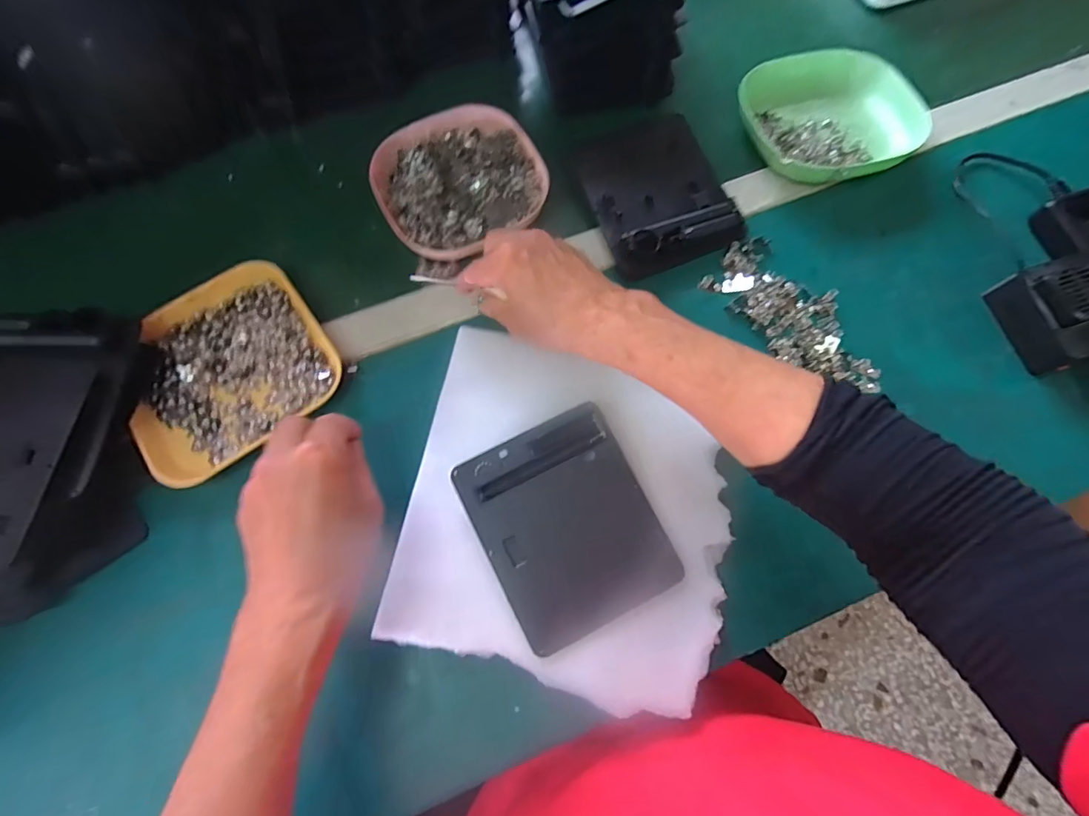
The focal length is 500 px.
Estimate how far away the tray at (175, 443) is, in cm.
38.2
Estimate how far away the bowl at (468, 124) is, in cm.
43.2
